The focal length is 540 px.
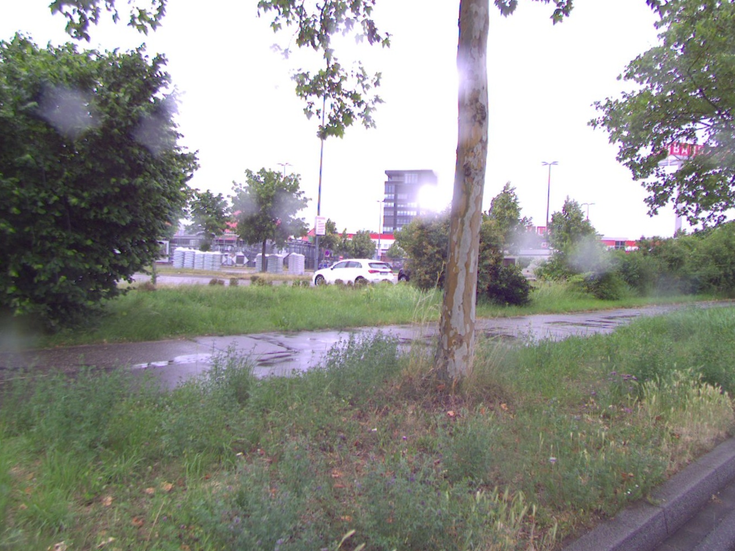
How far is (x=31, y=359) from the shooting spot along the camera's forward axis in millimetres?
7066

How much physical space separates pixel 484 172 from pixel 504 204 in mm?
29344

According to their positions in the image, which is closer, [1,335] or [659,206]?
[1,335]

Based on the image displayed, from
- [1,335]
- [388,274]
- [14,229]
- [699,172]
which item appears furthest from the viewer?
[388,274]

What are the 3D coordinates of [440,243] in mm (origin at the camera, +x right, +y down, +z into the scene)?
(2403, -1003, 18239)

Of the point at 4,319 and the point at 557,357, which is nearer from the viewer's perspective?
the point at 557,357

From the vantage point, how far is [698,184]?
16.3 meters

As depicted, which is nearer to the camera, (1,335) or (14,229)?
(14,229)

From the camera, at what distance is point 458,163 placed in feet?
16.7

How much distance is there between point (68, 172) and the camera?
8.04m

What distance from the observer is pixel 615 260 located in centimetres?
2743

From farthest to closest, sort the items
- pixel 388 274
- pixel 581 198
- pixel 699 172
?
1. pixel 581 198
2. pixel 388 274
3. pixel 699 172

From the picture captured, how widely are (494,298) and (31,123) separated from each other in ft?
47.6

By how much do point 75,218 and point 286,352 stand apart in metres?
3.93

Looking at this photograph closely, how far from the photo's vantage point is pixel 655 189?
59.2 ft

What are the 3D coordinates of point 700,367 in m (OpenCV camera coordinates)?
(3.82, 1.02, 6.48)

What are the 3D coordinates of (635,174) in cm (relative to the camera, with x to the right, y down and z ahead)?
(837, -305, 1751)

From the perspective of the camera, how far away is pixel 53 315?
8.83 m

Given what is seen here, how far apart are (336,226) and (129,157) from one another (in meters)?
46.6

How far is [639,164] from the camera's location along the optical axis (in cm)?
1746

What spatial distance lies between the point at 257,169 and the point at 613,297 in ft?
77.5

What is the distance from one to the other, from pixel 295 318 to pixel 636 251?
2122 cm

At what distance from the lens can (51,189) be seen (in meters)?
7.96
